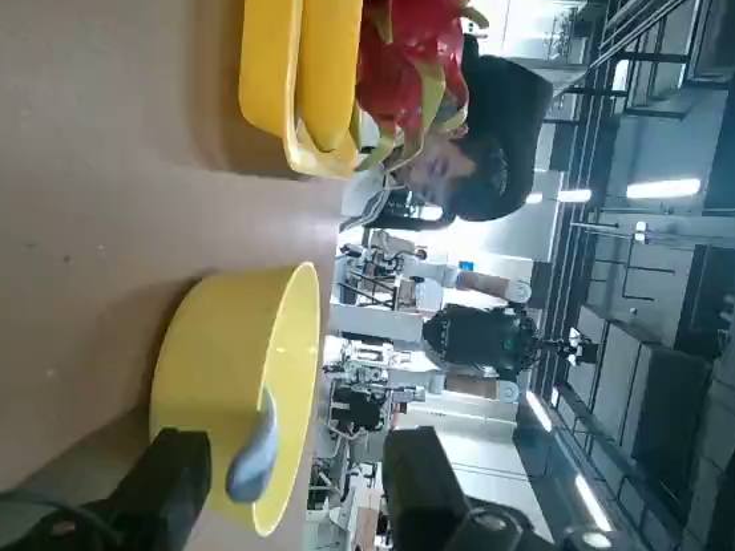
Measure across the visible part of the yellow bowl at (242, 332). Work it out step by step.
Real span ≈ 9.4 cm
Edges: (215, 508), (249, 271)
Span in the image = √((249 − 215)² + (508 − 271)²) = 239 px
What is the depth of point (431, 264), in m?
2.250
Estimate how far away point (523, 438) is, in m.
6.341
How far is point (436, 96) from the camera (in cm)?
33.3
